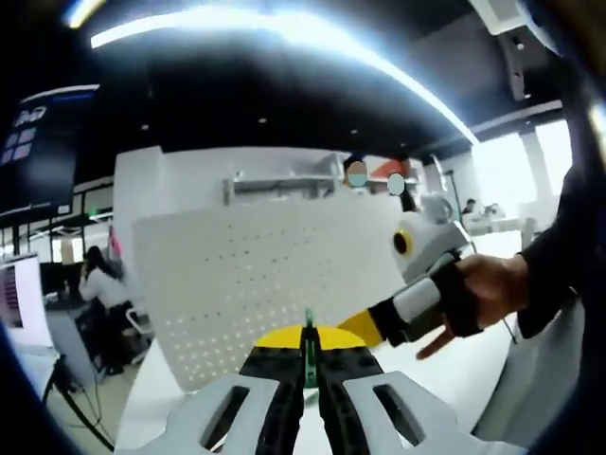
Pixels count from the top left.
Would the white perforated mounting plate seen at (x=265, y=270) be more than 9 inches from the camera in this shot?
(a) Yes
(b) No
(a) Yes

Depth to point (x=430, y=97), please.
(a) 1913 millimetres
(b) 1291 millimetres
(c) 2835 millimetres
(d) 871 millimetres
(a) 1913 millimetres

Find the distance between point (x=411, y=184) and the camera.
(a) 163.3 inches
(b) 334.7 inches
(a) 163.3 inches

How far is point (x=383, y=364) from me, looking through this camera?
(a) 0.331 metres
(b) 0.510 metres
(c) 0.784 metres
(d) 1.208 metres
(a) 0.331 metres

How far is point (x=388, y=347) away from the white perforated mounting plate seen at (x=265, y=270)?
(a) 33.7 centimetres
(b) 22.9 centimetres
(a) 33.7 centimetres

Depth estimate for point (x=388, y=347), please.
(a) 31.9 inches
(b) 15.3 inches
(b) 15.3 inches

